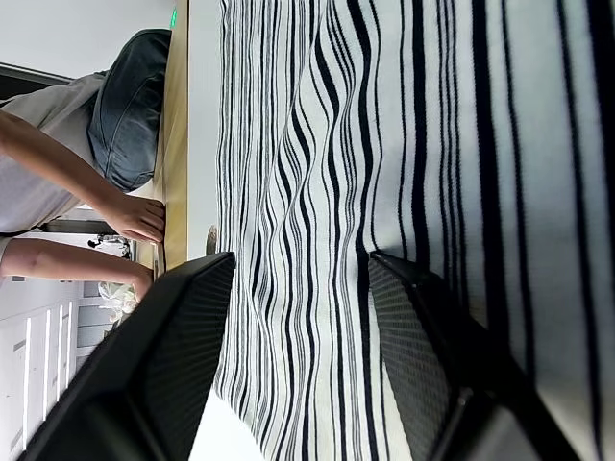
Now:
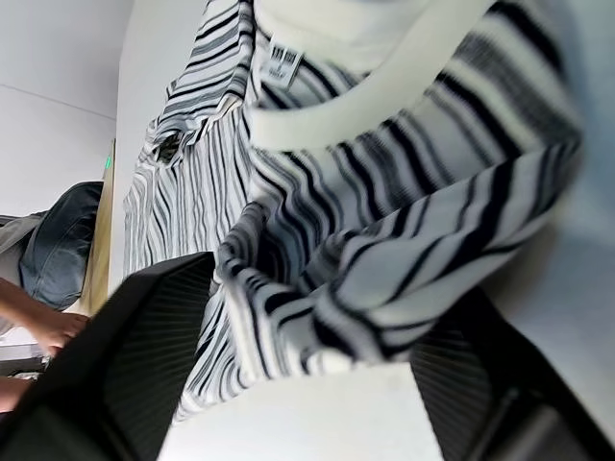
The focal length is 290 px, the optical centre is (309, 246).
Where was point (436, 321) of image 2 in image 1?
on the gripper
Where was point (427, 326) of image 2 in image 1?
moved
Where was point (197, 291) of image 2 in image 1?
on the gripper
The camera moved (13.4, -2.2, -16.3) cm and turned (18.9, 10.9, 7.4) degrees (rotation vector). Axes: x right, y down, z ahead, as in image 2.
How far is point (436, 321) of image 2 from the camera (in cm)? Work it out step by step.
Same point in image 1: it moves with the camera, so can't triangulate
Estimated depth ≈ 6.6 cm
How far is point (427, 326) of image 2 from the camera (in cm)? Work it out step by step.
Same point in image 1: it moved, so can't triangulate
Estimated depth ≈ 6.9 cm
